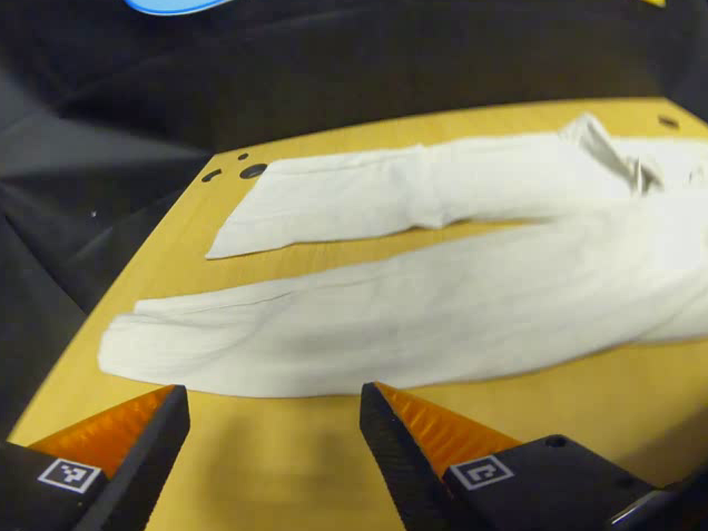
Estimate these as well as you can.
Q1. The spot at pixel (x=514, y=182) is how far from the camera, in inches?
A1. The spot at pixel (x=514, y=182) sits about 15.4 in away.

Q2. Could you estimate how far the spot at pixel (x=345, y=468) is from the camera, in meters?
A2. Estimated at 0.194 m.

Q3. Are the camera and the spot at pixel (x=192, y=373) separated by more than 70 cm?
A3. nope

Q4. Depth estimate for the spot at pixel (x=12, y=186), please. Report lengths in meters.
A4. Depth: 0.437 m.

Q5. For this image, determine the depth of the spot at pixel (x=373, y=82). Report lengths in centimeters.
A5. Roughly 52.7 cm from the viewpoint.

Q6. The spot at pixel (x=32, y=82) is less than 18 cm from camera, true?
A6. nope

